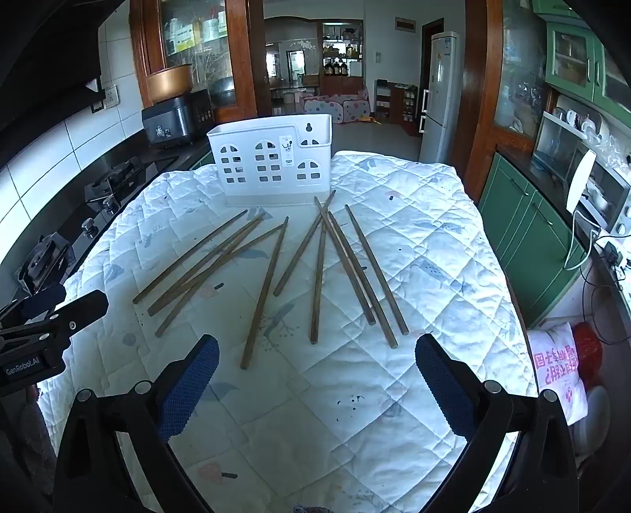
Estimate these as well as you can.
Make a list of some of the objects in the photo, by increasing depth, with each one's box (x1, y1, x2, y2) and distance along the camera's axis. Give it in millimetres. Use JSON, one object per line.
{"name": "wooden chopstick", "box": [240, 217, 289, 370], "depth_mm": 227}
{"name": "wooden chopstick", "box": [329, 212, 398, 348], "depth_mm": 235}
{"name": "wooden chopstick", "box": [345, 204, 409, 335], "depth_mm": 238}
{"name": "wooden chopstick", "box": [310, 224, 326, 344], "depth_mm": 242}
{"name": "wooden chopstick", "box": [314, 197, 376, 325], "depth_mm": 264}
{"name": "wooden chopstick", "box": [156, 224, 283, 337], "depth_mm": 292}
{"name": "wooden chopstick", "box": [273, 189, 336, 296], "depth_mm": 298}
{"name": "white plastic basket", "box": [207, 114, 332, 206], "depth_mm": 345}
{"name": "wooden chopstick", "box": [147, 213, 264, 316], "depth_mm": 359}
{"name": "white refrigerator", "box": [418, 32, 462, 163], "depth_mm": 1459}

